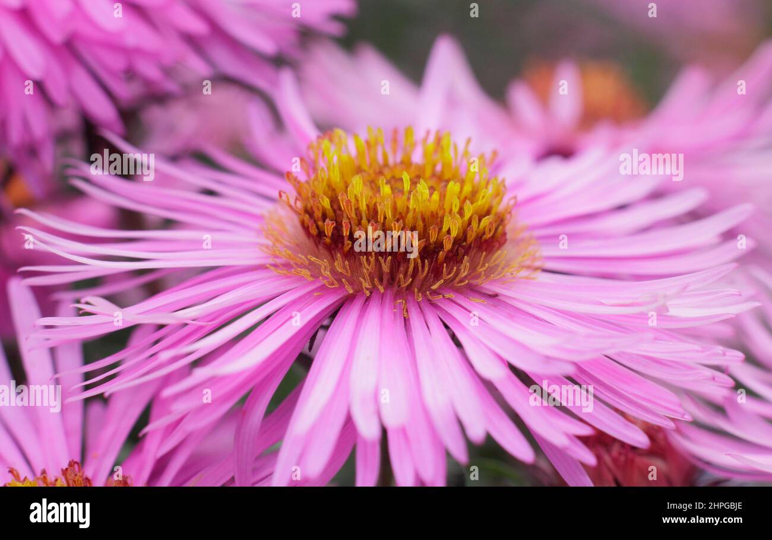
- the spot at 725,157 compared to the pink flower in foreground at 401,309, nearer: The pink flower in foreground at 401,309.
- range the pink flower in foreground at 401,309 to the spot at 725,157: 39 mm.
- the spot at 407,244 → the spot at 83,4 length: 23 mm.
- sensor-to-spot at 91,74 distance: 64 mm.
- the spot at 83,4 depth: 62 mm.
- the spot at 407,244 z-depth: 60 mm.
